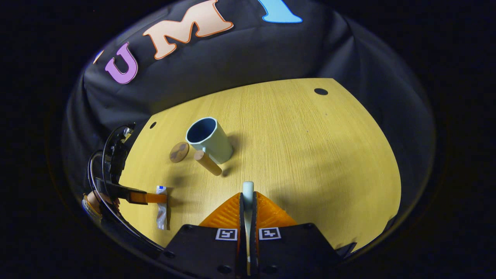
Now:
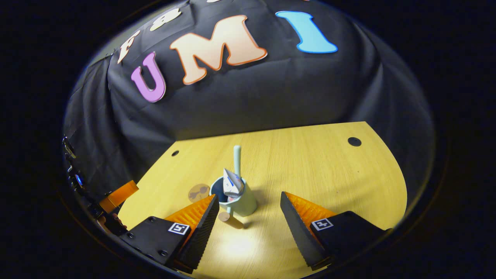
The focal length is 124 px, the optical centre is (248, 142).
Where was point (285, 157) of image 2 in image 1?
[254, 106]
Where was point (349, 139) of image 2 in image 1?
[316, 90]
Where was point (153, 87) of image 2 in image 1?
[126, 70]
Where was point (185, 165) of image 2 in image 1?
[163, 132]
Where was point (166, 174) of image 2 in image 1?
[148, 146]
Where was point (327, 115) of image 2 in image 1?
[293, 72]
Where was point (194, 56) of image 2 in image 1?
[165, 36]
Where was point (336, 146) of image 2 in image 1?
[303, 94]
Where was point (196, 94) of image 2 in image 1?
[167, 66]
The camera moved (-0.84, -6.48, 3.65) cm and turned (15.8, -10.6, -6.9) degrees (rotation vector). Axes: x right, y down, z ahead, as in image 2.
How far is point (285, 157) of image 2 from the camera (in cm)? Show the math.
In image 1: (254, 106)
Lens distortion: too large to triangulate
Depth ≈ 35.0 cm
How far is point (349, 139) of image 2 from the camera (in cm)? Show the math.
In image 1: (316, 90)
Lens distortion: too large to triangulate
Depth ≈ 30.4 cm
